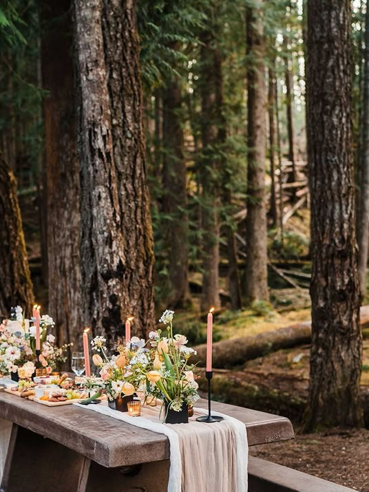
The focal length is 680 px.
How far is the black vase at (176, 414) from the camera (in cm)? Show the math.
Edge pixels: (164, 413), (188, 413)
Physical size: about 12.3 cm
Apparent size = 188 - 164 = 24 px
Distance from the camera = focal length * physical size / apparent size = 680 * 12.3 / 24 = 348.5 cm
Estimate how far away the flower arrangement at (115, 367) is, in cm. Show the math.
Edge pixels: (95, 337), (135, 395)
Physical size: about 39.4 cm
Apparent size = sqrt((135 - 95)^2 + (395 - 337)^2) = 70 px
Distance from the camera = focal length * physical size / apparent size = 680 * 39.4 / 70 = 382.7 cm
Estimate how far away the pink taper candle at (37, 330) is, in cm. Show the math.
Edge pixels: (36, 304), (36, 351)
Physical size: about 34.0 cm
Apparent size = 351 - 304 = 47 px
Distance from the camera = focal length * physical size / apparent size = 680 * 34.0 / 47 = 491.9 cm
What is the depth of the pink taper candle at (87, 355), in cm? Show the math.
Edge pixels: (86, 327), (87, 376)
Physical size: about 31.5 cm
Apparent size = sqrt((87 - 86)^2 + (376 - 327)^2) = 49 px
Distance from the camera = focal length * physical size / apparent size = 680 * 31.5 / 49 = 437.1 cm
